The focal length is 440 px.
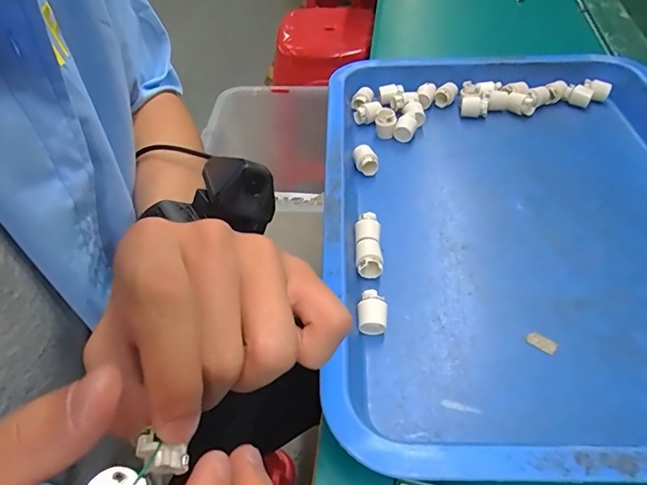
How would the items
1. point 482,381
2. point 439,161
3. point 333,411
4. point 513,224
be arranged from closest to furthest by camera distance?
point 333,411 < point 482,381 < point 513,224 < point 439,161

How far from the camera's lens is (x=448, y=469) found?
0.226 metres

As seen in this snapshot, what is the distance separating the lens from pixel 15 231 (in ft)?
0.668

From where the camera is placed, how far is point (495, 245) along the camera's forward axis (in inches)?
14.05

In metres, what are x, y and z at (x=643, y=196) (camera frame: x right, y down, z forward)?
(0.279, -0.040, 0.386)

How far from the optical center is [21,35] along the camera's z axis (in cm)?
18.3

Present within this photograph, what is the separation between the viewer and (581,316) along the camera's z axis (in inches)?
12.18

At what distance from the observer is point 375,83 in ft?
1.640

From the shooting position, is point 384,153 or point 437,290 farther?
point 384,153

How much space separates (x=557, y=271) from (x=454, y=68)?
26.4 centimetres

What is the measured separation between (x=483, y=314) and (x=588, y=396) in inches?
3.11

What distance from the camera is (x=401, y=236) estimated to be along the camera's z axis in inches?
14.86

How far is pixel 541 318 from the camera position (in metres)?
0.310

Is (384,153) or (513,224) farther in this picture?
(384,153)

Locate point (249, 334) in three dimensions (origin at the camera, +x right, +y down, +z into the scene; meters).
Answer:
(-0.026, 0.033, 0.157)

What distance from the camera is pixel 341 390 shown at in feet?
0.838

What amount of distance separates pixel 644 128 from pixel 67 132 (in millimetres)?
516

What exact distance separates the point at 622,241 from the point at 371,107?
0.261 metres

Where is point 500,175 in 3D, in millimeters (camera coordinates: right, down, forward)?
(167, -63, 418)

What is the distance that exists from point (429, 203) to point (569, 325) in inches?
6.07

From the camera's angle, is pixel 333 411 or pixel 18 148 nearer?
pixel 18 148

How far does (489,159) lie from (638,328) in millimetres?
201

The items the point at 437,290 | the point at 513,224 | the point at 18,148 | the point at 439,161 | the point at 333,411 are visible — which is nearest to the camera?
the point at 18,148
